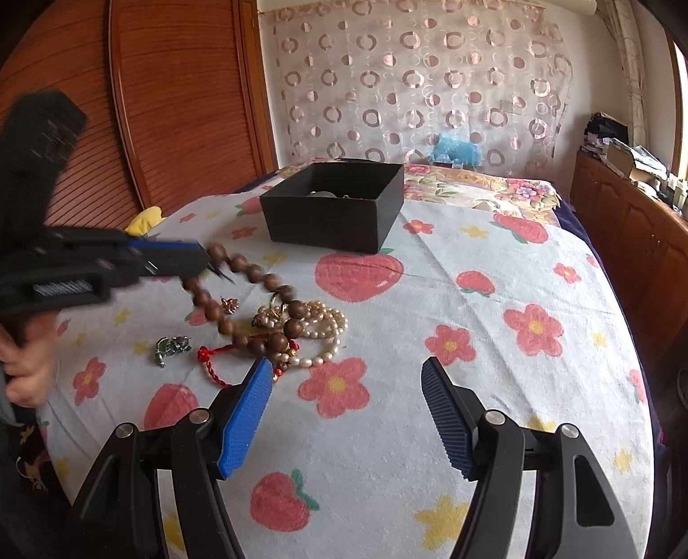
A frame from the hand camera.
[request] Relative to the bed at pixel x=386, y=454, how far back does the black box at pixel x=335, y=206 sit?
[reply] The black box at pixel x=335, y=206 is farther by 4.9 inches.
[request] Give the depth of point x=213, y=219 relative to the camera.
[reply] Close to 15.3 inches.
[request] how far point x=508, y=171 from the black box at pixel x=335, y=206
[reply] About 79.4 inches, straight-line.
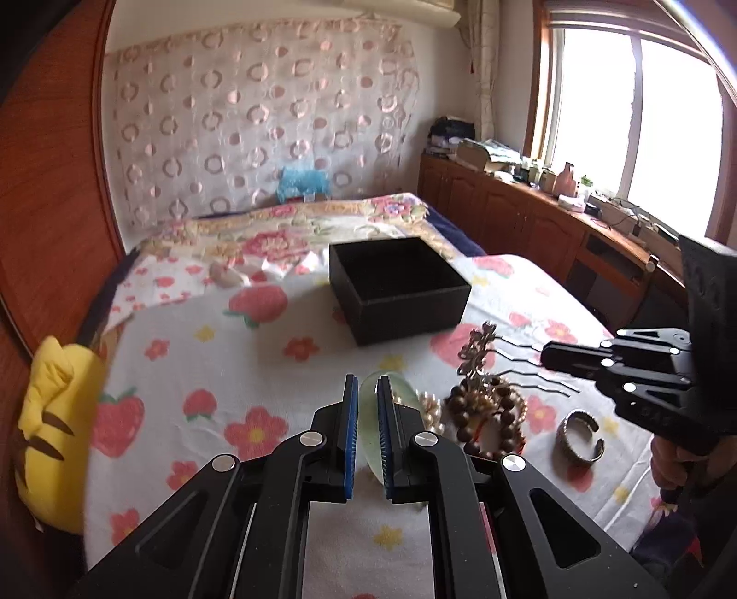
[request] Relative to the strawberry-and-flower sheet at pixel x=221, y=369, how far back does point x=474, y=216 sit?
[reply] Point x=474, y=216 is farther by 58.1 inches.
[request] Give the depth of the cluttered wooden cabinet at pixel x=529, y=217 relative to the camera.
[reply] Close to 51.5 inches.
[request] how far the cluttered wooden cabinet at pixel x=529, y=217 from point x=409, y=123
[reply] About 48.7 inches, straight-line.
